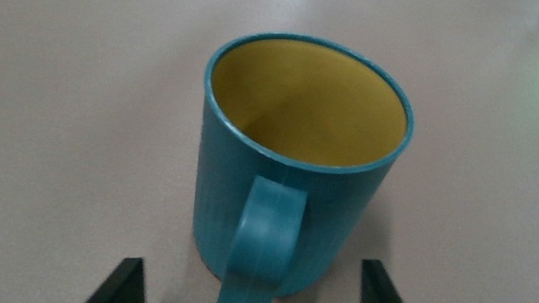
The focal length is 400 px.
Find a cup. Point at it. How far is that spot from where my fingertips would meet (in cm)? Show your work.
Where the fingertips would meet: pixel (254, 268), depth ≈ 16.4 cm
Cup: pixel (307, 124), depth ≈ 20.2 cm
Forward = object depth - fingertip depth = 20.2 - 16.4 = 3.8 cm
Right of the fingertips ≈ 2.5 cm
Down from the fingertips ≈ -5.9 cm
Total distance = √(forward² + right² + down²) = √(3.8² + 2.5² + (-5.9)²) = 7.4 cm
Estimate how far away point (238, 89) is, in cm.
17.9
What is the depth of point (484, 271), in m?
0.22
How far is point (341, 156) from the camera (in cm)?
19.5
